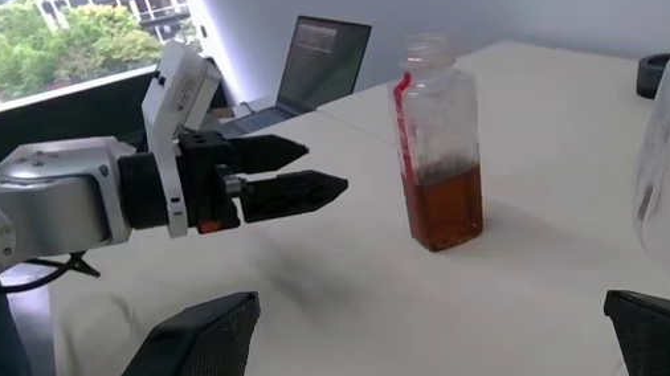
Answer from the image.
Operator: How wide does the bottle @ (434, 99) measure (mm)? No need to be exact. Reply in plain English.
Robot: Edge to edge, the bottle @ (434, 99) spans 57 mm.
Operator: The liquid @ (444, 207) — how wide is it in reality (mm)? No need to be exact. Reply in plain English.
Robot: For the liquid @ (444, 207), the width is 57 mm.
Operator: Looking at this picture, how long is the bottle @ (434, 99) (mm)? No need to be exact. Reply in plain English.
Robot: The estimate for the length of the bottle @ (434, 99) is 159 mm.
